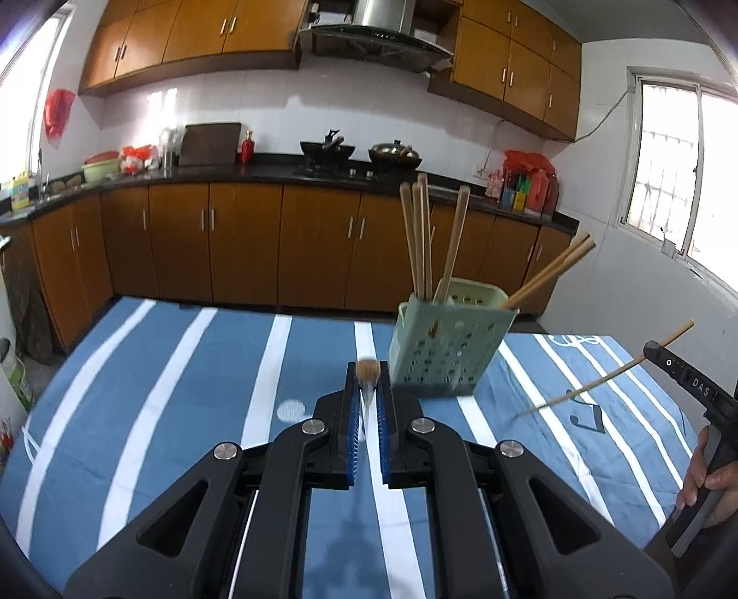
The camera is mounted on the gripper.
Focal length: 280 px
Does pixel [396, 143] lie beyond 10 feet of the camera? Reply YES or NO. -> NO
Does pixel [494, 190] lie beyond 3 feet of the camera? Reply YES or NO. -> YES
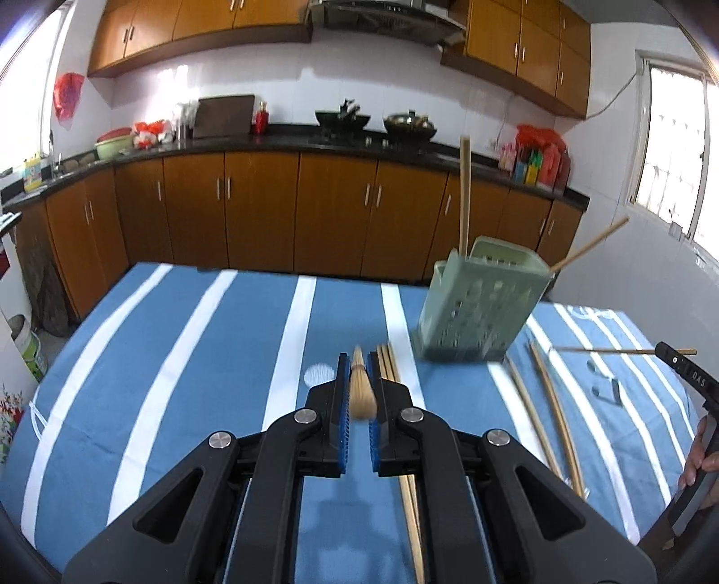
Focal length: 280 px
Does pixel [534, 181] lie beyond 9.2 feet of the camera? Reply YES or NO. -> NO
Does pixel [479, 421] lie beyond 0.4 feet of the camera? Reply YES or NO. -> YES
